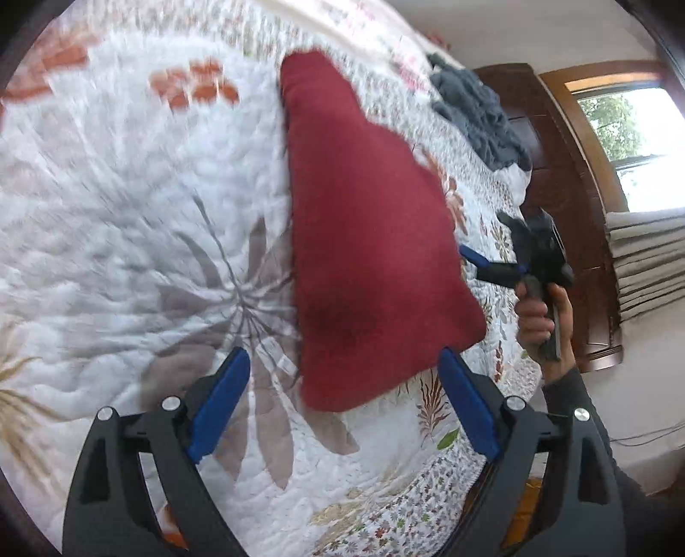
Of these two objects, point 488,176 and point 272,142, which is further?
point 488,176

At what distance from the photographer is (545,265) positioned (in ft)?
0.916

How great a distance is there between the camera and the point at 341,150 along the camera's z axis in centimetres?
18.3

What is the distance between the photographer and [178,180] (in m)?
0.118

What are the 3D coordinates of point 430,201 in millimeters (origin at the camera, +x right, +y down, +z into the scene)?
(95, -88, 268)

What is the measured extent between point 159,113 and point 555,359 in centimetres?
48.5

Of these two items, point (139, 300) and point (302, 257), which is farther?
point (302, 257)

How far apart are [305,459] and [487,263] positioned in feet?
1.130

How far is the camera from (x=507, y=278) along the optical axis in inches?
12.85

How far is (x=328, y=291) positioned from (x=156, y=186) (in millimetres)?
126

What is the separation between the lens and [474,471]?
1.164ft

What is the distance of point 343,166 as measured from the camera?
0.598ft

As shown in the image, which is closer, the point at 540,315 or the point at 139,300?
the point at 139,300

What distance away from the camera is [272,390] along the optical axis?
15.7 centimetres

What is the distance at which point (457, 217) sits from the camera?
411 millimetres

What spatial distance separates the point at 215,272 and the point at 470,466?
0.494 meters

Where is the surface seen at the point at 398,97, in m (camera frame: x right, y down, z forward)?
(0.103, -0.339, 0.393)

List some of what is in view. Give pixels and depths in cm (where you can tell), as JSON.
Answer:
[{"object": "quilted bedspread", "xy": [129, 206], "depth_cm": 9.5}, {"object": "dark red knitted garment", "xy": [368, 240], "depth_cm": 18.0}, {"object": "window", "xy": [629, 124]}, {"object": "dark wooden headboard", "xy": [557, 180], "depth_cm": 88.7}, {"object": "grey-blue blanket", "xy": [480, 112], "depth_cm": 70.0}]
